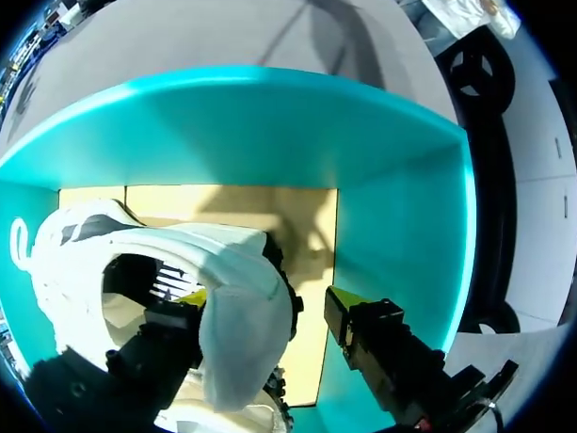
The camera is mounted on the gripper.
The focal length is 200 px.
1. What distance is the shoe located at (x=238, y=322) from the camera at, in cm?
6.2cm.
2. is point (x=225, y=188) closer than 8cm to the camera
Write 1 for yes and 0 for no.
0
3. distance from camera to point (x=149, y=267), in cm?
11.3cm from the camera.
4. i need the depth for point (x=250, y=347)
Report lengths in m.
Around 0.060m.
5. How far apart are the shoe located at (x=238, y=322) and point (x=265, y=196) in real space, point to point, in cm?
About 12.4cm apart.
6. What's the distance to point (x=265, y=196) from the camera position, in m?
It's roughly 0.173m from the lens.
